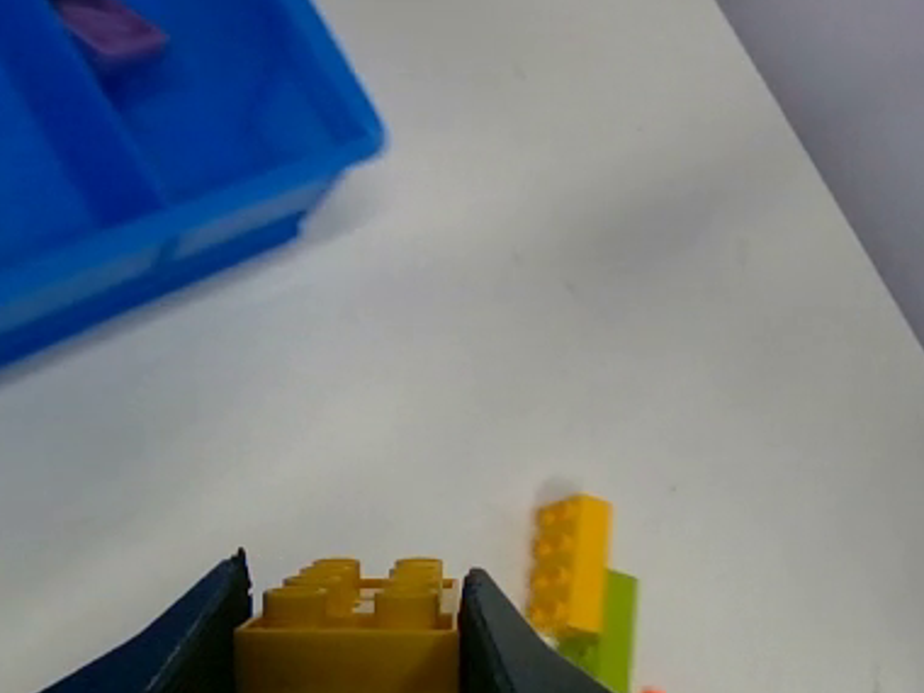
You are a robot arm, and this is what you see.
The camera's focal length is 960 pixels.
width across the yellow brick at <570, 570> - 1.4 inches
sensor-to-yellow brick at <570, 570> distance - 17.2 inches
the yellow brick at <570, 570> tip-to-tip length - 2.6 inches
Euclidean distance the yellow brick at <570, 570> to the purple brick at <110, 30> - 12.1 inches
